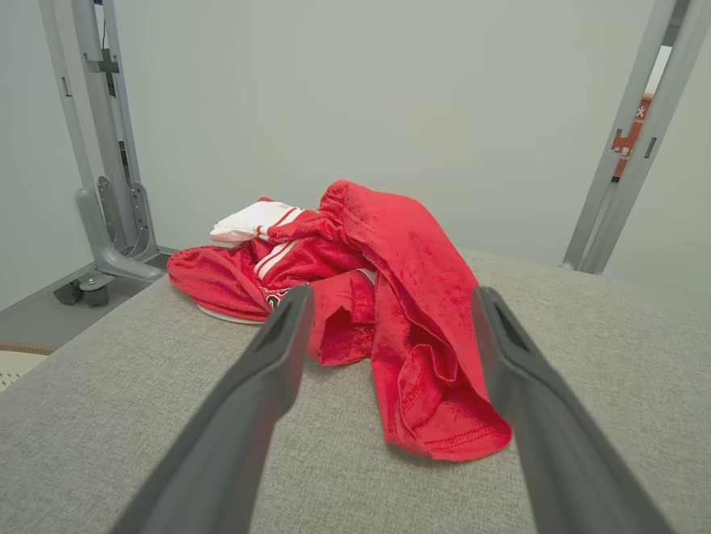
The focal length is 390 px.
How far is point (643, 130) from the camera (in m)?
0.652
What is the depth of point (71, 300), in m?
0.882
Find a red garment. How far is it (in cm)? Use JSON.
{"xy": [396, 320], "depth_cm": 26.9}
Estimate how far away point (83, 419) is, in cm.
24.0
